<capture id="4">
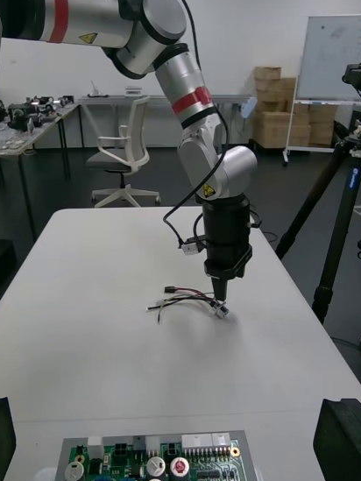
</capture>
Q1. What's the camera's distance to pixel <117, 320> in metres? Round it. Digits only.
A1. 0.7

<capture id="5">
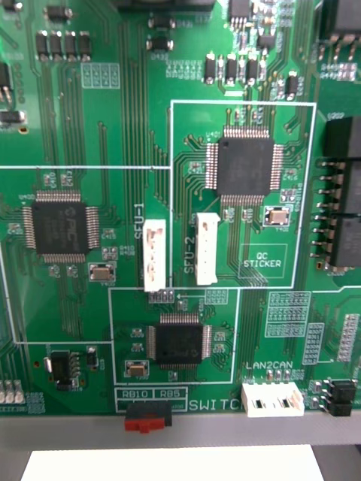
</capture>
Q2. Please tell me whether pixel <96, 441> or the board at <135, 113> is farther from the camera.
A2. pixel <96, 441>

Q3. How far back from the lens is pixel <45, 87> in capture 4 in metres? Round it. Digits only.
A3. 4.5

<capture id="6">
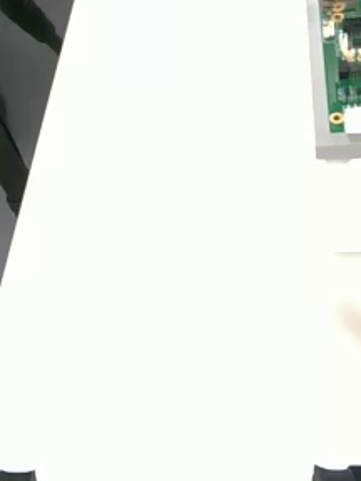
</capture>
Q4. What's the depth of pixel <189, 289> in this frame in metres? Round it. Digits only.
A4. 0.6

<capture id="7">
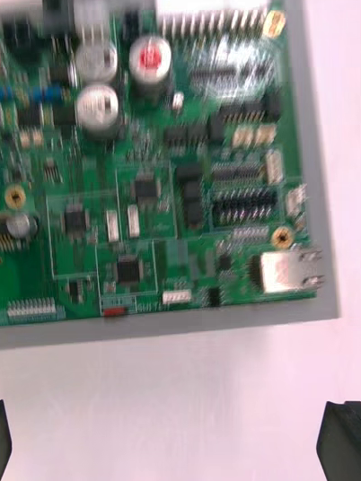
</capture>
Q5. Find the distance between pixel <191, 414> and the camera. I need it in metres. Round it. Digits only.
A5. 0.3

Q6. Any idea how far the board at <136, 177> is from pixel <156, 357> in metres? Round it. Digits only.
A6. 0.2

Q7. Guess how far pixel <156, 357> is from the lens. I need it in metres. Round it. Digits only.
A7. 0.3

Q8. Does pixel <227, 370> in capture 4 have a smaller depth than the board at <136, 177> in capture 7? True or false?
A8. False

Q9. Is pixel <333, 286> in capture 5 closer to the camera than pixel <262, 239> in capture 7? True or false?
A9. True

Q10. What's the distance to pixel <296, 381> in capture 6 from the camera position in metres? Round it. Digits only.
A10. 0.5

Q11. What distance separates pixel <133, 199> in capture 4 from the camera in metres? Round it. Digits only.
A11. 3.1

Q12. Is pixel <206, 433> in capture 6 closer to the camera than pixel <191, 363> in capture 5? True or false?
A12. False

